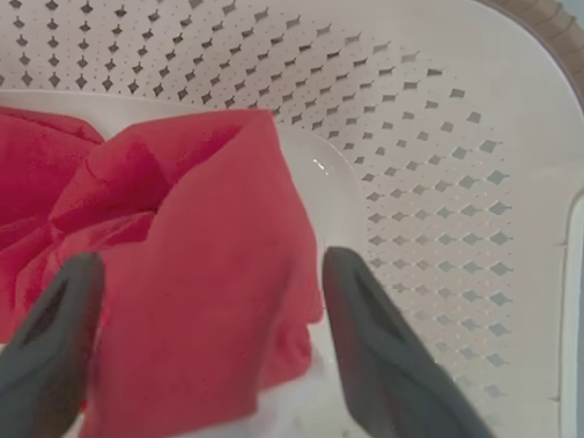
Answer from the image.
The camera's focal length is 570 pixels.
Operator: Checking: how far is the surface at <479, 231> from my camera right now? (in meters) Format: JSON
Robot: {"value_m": 0.211}
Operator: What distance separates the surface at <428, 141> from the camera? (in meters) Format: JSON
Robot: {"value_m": 0.225}
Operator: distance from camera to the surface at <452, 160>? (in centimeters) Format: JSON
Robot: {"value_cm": 21.8}
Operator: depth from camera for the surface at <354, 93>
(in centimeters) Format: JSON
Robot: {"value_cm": 24.0}
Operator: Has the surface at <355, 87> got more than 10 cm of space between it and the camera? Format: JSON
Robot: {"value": true}
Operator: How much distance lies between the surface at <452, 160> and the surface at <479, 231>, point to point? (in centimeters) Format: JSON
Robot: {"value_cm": 2.8}
